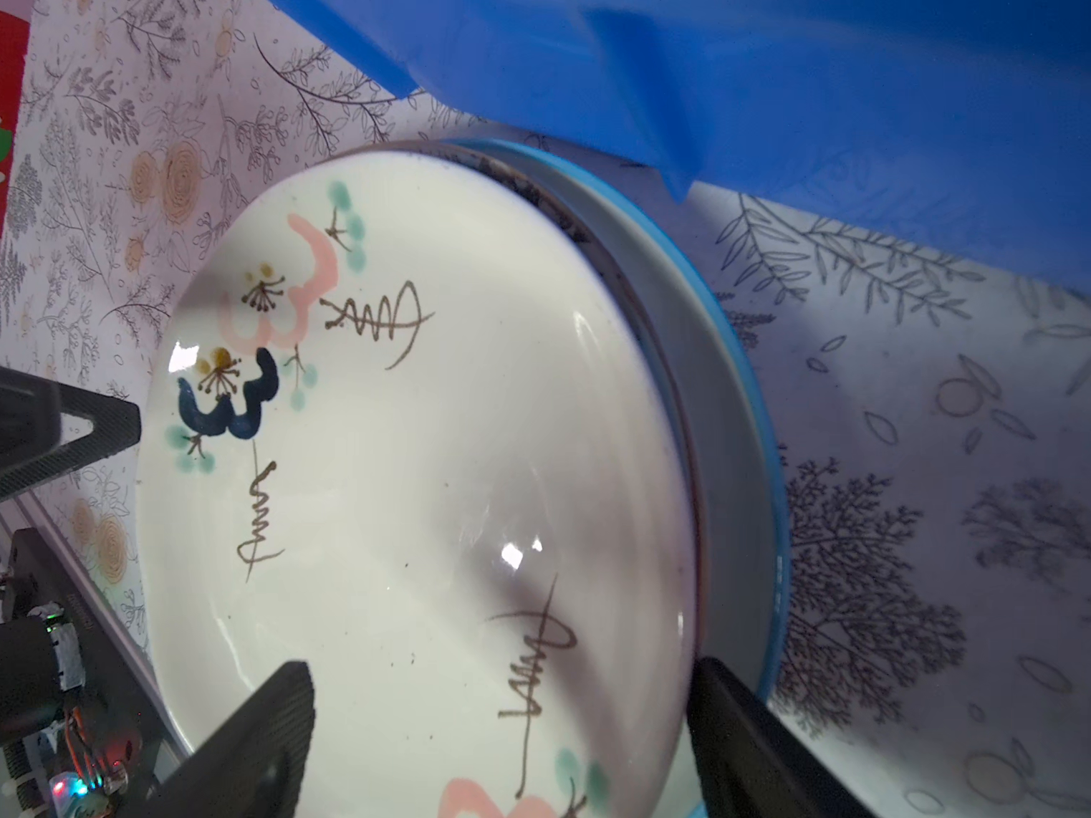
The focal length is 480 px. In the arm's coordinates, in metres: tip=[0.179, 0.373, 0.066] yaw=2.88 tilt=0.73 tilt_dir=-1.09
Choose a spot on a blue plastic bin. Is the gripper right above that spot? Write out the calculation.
Blue plastic bin: pixel (983, 127)
Going straight down, the gripper lands at: (540, 652)
Offset right in the picture ≈ 0.072 m
Offset up in the picture ≈ 0.081 m
Picture right, in the arm's axes = (cos(yaw), sin(yaw)) = (cos(2.88), sin(2.88)) = (-0.966, 0.259)
Picture up, in the arm's axes = (-sin(yaw), cos(yaw)) = (-0.259, -0.966)
Move = offset right × picture right + offset up × picture up = 0.072 × (-0.966, 0.259) + 0.081 × (-0.259, -0.966) = (-0.091, -0.060) m
New position = tip + move = (0.179, 0.373) + (-0.091, -0.060) = (0.088, 0.313) m
Length of the move = √((-0.091)² + (-0.060)²) = 0.109 m
Lined up (within 0.02 m)? 0.109 ≥ 0.02, so no
